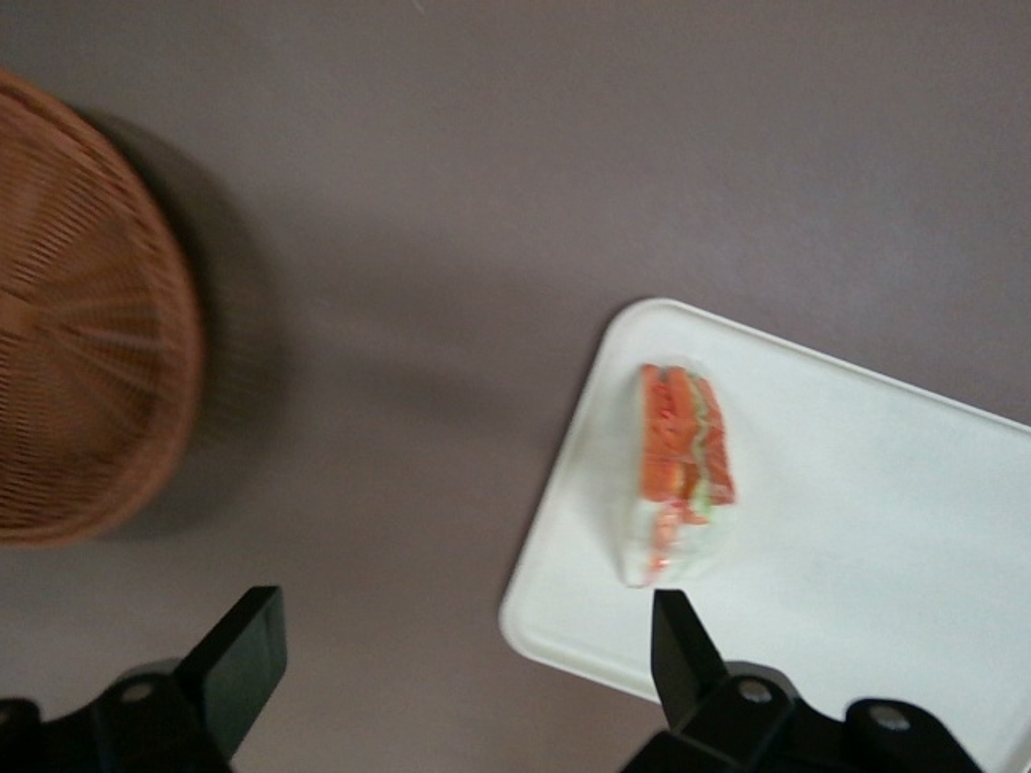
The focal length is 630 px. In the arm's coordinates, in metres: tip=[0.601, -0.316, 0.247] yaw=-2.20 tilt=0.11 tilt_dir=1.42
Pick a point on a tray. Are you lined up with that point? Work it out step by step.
Tray: pixel (901, 532)
Spot straight below the gripper: (534, 395)
Gap right in the image: about 0.235 m
Gap up in the image: about -0.088 m
Image right, in the arm's axes = (cos(yaw), sin(yaw)) = (cos(-2.20), sin(-2.20)) = (-0.589, -0.808)
Image up, in the arm's axes = (-sin(yaw), cos(yaw)) = (0.808, -0.589)
Move = gap right * image right + gap up * image up = 0.235 * (-0.589, -0.808) + (-0.088) * (0.808, -0.589) = (-0.210, -0.138) m
New position = tip + move = (0.601, -0.316) + (-0.210, -0.138) = (0.391, -0.454) m
Distance to move = sqrt((-0.210)^2 + (-0.138)^2) = 0.251 m
Lined up (within 0.02 m)? 0.251 >= 0.02, so no
